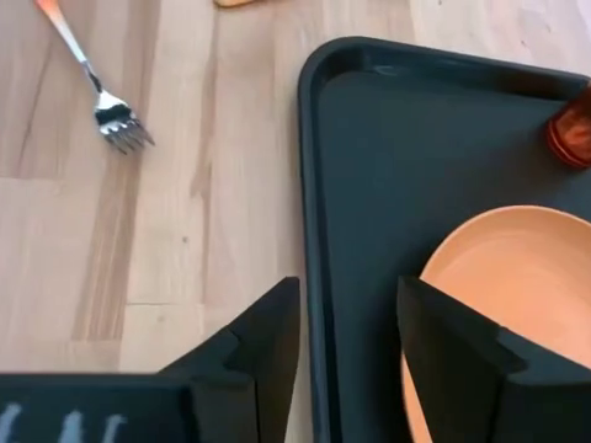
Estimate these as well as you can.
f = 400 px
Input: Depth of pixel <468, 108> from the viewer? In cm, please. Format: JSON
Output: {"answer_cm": 36.2}
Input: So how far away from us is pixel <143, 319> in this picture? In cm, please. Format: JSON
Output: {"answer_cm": 24.2}
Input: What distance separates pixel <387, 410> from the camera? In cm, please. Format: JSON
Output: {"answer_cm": 25.2}
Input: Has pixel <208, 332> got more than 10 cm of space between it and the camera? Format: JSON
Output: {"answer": true}
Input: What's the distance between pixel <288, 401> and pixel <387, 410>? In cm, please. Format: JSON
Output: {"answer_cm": 19.3}
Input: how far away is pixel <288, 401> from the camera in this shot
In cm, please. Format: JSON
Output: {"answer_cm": 8.7}
